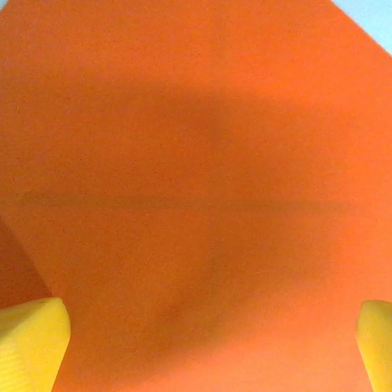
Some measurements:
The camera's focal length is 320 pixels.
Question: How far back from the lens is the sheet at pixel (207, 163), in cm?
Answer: Roughly 10.8 centimeters.

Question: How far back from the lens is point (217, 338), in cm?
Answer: Roughly 10.7 centimeters.

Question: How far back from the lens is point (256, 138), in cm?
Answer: Roughly 11.2 centimeters.

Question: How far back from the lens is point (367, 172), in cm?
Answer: Roughly 12.4 centimeters.

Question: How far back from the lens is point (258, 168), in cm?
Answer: Roughly 11.2 centimeters.

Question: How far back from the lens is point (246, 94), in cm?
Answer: Roughly 11.2 centimeters.

